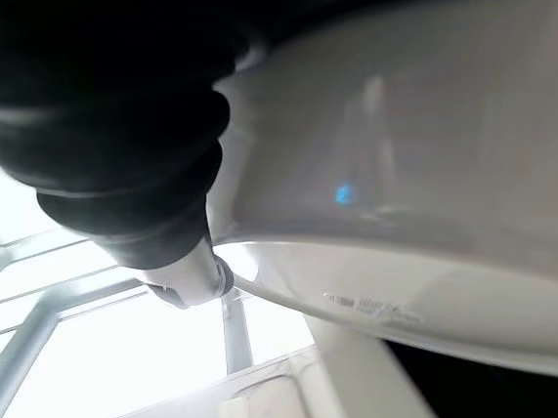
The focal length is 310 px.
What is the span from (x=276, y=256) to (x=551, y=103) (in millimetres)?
85

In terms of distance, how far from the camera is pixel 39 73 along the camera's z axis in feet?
0.129

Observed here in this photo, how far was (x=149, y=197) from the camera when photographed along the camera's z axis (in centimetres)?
6.1

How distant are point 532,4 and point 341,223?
6.2 centimetres

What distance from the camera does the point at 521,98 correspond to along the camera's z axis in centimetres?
7.0

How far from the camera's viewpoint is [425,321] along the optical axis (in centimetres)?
11.2

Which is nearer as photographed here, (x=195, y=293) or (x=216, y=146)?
(x=216, y=146)

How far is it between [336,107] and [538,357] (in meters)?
0.104

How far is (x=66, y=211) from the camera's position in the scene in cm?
5.9

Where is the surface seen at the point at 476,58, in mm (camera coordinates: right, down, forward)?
(44, -34, 72)

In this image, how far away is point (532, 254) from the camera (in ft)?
0.231

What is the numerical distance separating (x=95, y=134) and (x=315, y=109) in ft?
0.180

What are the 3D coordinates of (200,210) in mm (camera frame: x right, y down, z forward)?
(-19, 0, 74)

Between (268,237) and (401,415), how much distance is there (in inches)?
6.64

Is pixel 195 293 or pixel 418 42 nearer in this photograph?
pixel 418 42

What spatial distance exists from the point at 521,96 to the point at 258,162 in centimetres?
6.5

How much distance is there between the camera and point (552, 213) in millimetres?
69

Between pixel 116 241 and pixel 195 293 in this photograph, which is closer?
pixel 116 241

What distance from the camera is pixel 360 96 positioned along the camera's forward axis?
0.259ft

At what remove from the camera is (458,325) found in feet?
0.343

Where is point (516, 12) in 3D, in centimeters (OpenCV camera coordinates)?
(5.1, -4.2, 6.8)
